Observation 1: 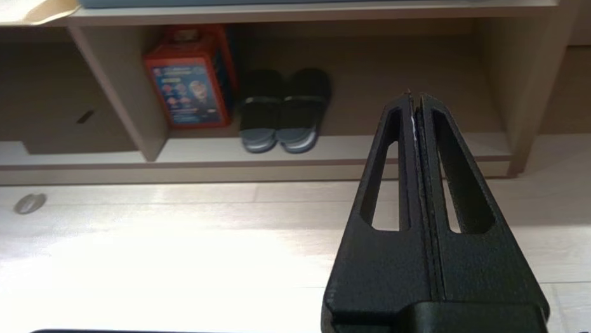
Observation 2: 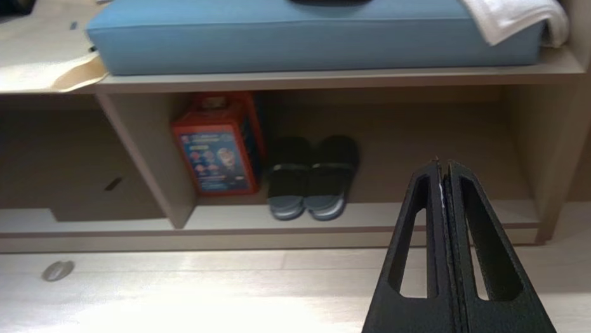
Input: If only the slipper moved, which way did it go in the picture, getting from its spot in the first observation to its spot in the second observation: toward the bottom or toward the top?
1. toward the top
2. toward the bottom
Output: 2
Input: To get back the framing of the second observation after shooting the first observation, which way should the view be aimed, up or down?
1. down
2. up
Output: 2
